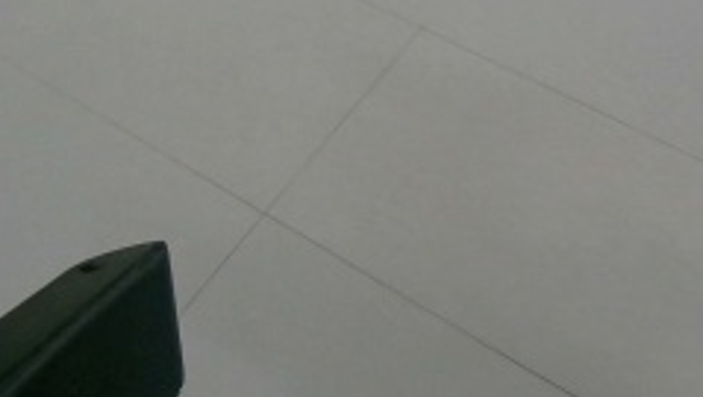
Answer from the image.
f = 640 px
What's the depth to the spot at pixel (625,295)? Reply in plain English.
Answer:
The range from the camera to the spot at pixel (625,295) is 18.1 cm.
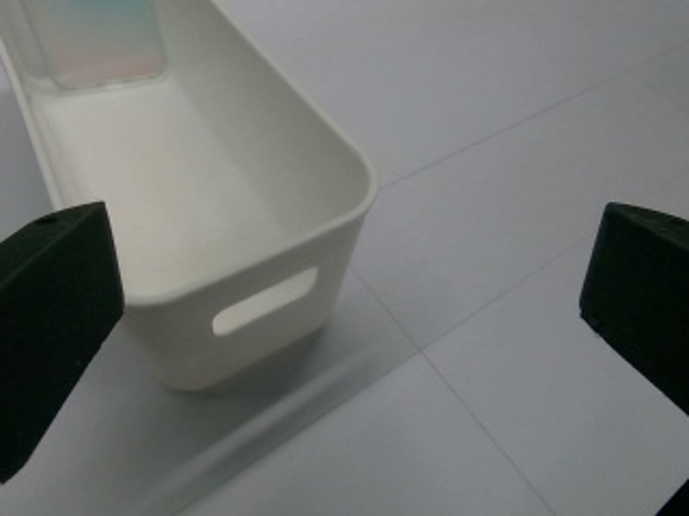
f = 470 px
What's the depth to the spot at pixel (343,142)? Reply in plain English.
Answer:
The range from the camera to the spot at pixel (343,142) is 16.6 cm.
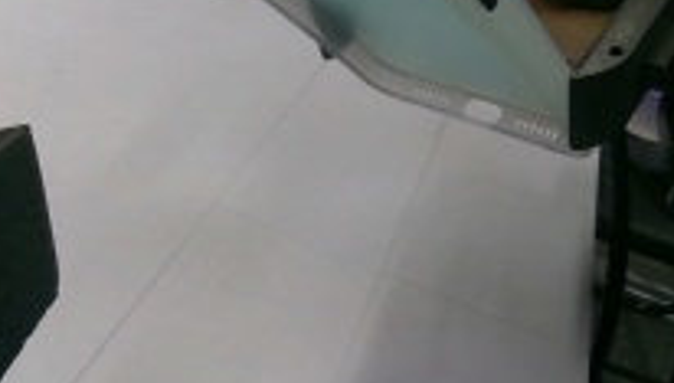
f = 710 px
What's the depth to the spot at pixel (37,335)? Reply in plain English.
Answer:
The range from the camera to the spot at pixel (37,335) is 28.2 cm.
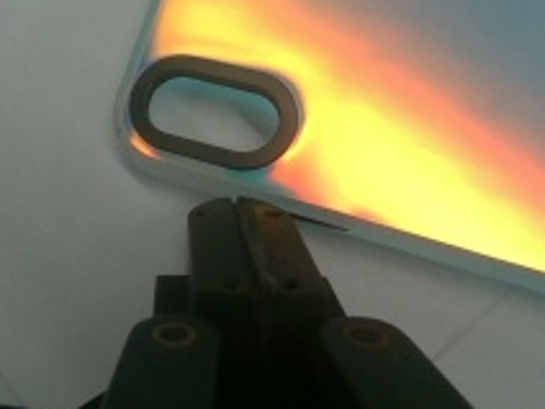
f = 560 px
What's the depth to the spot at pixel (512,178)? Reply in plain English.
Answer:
The range from the camera to the spot at pixel (512,178) is 11.5 cm.
